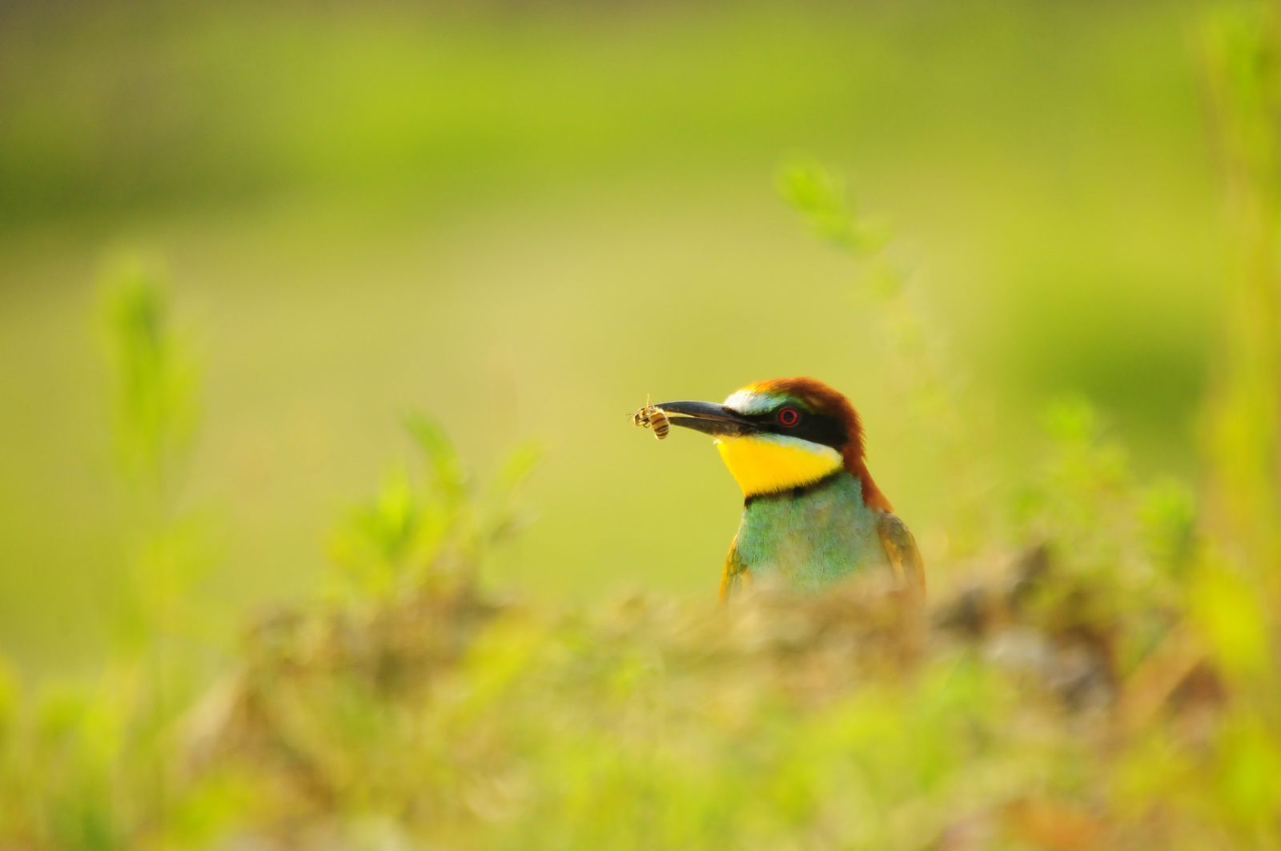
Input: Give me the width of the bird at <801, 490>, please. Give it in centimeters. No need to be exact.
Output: 7 centimeters
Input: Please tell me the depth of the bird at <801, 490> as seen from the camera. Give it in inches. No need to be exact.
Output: 27 inches
